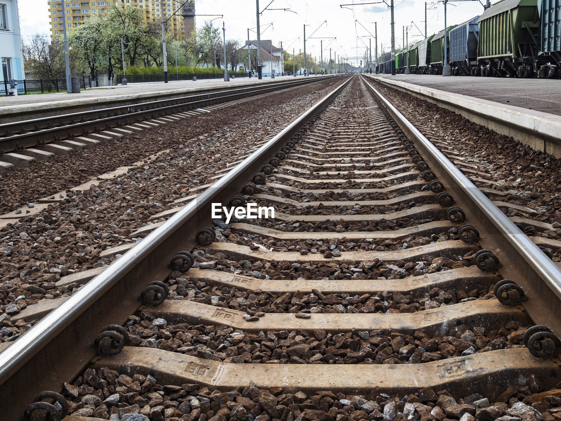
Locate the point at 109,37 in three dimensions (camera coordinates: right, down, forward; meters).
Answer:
(-22.93, -23.23, 73.56)

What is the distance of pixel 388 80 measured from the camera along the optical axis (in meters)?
33.9

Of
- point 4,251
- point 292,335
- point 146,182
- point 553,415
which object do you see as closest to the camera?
point 553,415

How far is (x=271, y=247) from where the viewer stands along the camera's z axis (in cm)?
362

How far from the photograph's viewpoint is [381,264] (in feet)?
10.5

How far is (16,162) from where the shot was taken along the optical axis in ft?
24.7

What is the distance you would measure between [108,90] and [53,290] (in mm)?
26818

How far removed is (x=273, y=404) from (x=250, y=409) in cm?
8

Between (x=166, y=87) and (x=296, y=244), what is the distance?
29314 millimetres

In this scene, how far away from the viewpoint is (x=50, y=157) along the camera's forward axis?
8.00 m

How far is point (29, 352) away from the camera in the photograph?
1.87 metres

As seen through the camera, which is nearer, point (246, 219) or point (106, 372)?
point (106, 372)

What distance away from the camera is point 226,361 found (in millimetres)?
2215

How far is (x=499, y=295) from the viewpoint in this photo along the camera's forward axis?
2.46 m

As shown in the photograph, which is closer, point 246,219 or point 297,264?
point 297,264

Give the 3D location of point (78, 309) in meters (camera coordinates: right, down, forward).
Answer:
(-0.80, 0.39, 2.18)

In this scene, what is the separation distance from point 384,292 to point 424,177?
281 centimetres

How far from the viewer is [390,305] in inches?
105

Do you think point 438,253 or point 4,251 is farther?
point 4,251

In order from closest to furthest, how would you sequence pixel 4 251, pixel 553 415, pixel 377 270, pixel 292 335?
pixel 553 415
pixel 292 335
pixel 377 270
pixel 4 251

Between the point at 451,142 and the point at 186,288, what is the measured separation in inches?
268

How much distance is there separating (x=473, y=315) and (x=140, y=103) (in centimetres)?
1590

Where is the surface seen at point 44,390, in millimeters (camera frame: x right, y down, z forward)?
(-820, 627, 1907)
